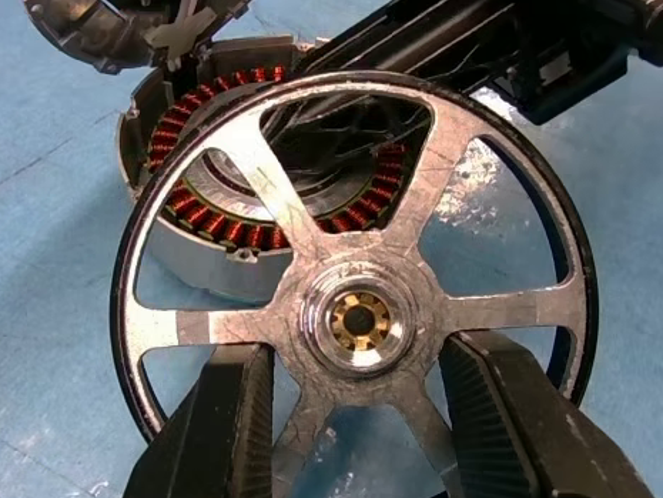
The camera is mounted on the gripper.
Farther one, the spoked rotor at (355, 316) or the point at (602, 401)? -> point at (602, 401)
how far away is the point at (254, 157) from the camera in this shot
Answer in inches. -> 3.6
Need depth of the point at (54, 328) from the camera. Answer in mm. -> 150
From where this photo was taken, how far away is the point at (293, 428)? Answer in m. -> 0.091
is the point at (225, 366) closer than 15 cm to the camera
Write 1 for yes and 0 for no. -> 1
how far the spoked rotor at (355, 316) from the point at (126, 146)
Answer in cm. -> 9.6
